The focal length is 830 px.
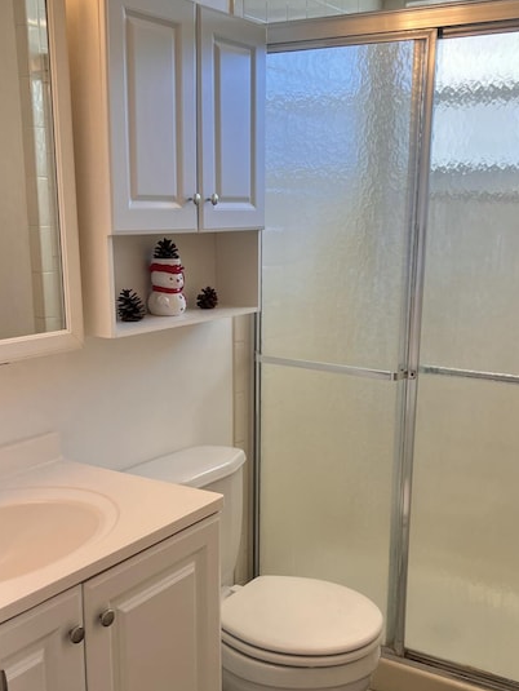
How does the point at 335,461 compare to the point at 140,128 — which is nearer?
the point at 140,128

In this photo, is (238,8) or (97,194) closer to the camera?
(97,194)

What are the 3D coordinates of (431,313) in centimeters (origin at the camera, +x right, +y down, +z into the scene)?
(50, -9, 239)

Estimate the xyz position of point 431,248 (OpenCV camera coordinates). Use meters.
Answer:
(0.49, -0.27, 2.36)

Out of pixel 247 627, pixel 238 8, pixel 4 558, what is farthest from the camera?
pixel 238 8

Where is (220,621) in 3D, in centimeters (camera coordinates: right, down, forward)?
(-9, 63, 185)

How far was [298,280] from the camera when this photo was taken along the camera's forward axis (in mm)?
2645

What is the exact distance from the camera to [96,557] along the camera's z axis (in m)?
1.46

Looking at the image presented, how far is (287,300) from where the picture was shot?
2672 millimetres

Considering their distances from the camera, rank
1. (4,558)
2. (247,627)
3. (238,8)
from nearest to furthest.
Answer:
(4,558), (247,627), (238,8)

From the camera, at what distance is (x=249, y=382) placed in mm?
2739

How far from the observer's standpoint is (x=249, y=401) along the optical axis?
2.74 meters

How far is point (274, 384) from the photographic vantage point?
8.96 ft

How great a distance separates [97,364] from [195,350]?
0.43m

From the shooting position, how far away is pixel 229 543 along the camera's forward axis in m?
2.28

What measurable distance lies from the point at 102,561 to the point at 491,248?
4.53 feet

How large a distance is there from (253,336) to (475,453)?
2.67 feet

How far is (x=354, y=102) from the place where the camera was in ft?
8.12

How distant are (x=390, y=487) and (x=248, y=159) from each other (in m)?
1.07

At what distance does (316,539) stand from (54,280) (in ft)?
4.34

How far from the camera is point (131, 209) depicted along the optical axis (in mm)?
1939

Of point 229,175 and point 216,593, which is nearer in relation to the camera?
point 216,593

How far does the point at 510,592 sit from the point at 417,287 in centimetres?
93
